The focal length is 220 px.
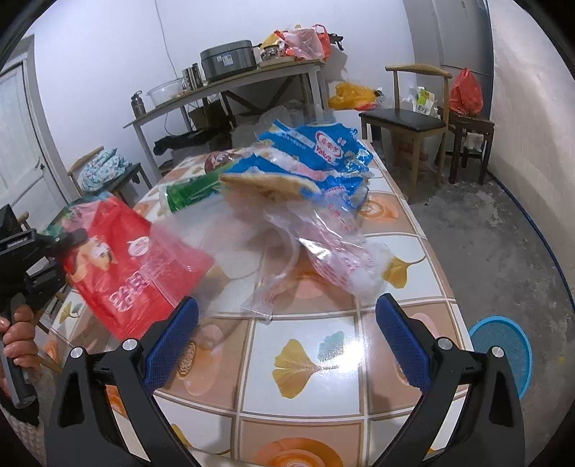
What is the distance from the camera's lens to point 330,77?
1726 millimetres

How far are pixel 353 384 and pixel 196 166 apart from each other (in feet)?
2.176

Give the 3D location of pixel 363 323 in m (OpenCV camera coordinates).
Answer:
(0.070, 0.077, 0.179)

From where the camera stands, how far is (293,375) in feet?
0.517

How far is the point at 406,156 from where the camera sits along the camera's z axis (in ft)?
4.085

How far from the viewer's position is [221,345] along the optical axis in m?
0.189

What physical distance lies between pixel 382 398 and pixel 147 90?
2533 mm

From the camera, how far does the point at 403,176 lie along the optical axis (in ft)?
4.000

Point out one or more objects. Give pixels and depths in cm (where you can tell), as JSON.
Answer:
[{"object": "wooden chair", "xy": [406, 119], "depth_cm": 88.2}, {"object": "rice cooker", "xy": [228, 63], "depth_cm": 79.2}, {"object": "grey concrete floor", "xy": [510, 230]}, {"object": "long grey side table", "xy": [230, 86], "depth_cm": 83.5}, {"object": "blue Yakult multipack wrapper", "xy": [323, 151], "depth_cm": 32.8}, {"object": "green wrapper", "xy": [194, 190], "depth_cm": 33.1}]

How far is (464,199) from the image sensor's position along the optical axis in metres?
0.952

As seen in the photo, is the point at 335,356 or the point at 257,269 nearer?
the point at 335,356

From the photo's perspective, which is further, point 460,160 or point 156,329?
point 460,160

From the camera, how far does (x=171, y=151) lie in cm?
128.2

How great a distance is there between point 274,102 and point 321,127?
67.17 inches

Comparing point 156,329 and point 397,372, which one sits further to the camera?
point 397,372

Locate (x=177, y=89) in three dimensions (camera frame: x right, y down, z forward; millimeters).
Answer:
(-674, -930, 1046)

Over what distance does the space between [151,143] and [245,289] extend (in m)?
1.740

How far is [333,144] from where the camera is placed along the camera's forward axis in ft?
1.084
